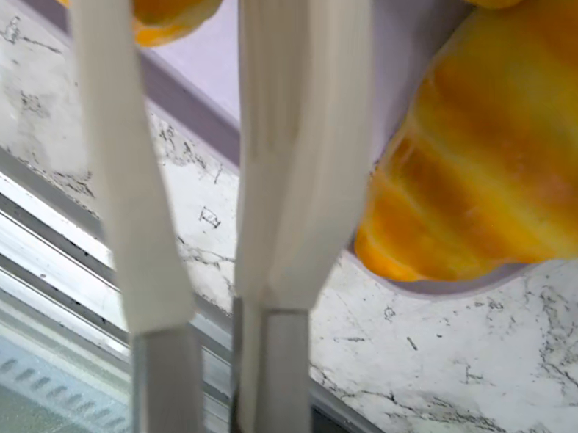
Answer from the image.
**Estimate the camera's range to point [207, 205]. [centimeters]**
19.2 centimeters, roughly.

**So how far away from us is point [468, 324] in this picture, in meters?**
0.249 meters, roughly.

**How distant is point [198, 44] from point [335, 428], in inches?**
Best guess: 9.2 inches.

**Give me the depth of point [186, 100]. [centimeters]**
Roughly 15.5 centimeters from the viewpoint.

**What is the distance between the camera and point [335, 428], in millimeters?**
I'd say 302 millimeters.

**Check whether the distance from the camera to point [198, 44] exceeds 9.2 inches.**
No

